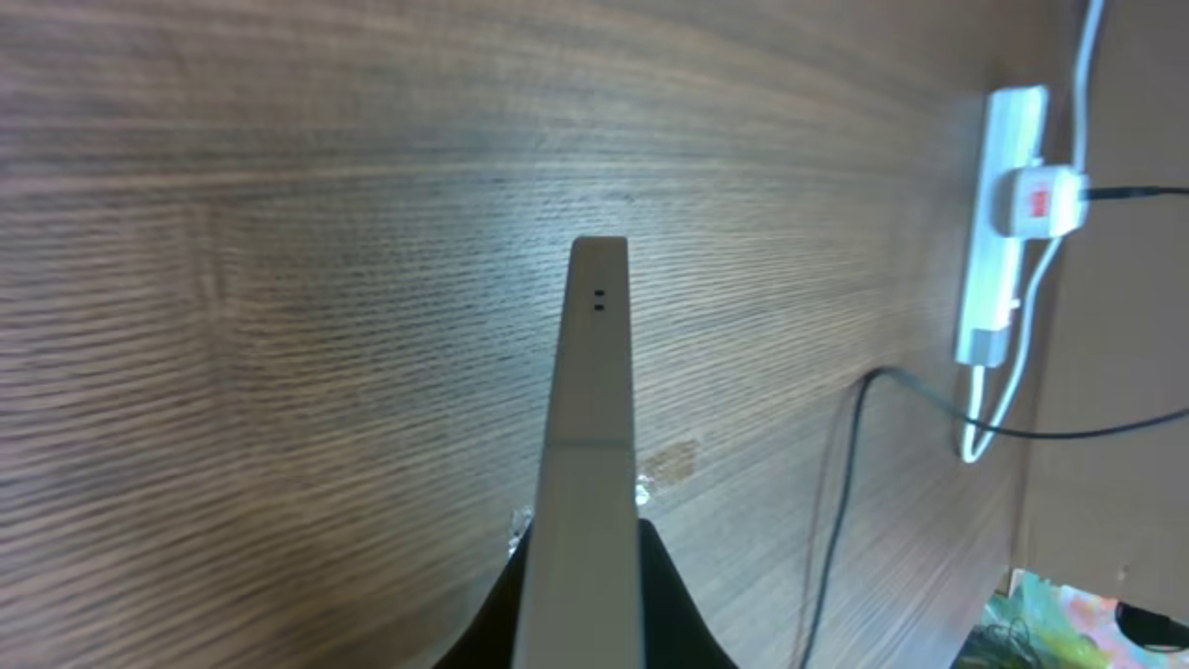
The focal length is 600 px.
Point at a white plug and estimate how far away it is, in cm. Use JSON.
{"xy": [1046, 212], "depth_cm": 40.0}
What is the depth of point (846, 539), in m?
0.362
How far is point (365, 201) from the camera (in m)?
0.129
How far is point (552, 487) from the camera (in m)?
0.075
